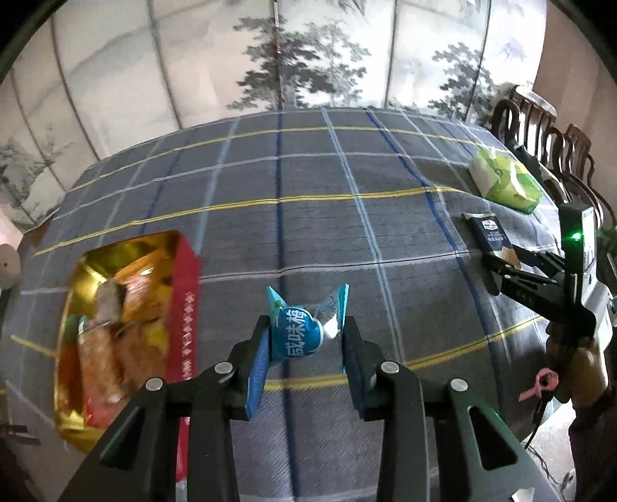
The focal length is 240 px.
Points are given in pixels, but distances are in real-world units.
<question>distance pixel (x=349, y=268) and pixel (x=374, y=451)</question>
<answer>It's about 18.0 cm.</answer>
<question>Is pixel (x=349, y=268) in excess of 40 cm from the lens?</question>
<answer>No</answer>
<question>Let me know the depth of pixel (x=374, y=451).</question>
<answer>It's 14.4 cm away.</answer>
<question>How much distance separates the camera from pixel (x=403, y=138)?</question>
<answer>Estimated at 41.2 cm.</answer>
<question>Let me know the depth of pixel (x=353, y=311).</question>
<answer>Around 21.8 cm.</answer>
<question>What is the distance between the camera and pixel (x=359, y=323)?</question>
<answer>21.1 cm or so.</answer>
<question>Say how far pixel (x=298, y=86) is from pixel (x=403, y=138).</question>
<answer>Roughly 65.2 cm in a straight line.</answer>
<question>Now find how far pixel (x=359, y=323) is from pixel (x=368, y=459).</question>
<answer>It comes to 12.6 cm.</answer>
